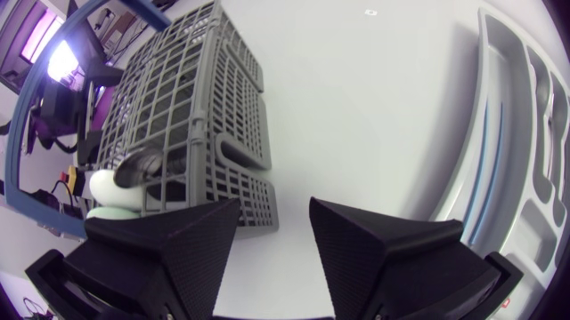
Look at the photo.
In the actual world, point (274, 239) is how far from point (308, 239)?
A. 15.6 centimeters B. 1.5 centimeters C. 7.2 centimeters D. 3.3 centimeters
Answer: D
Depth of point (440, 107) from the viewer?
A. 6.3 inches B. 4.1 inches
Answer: A
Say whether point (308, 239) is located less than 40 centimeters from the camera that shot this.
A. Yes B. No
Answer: A
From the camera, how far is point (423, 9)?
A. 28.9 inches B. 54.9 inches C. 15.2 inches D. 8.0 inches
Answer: D
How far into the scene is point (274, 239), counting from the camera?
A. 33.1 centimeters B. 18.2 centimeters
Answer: B
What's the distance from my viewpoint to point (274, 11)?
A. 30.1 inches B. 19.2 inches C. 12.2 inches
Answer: C
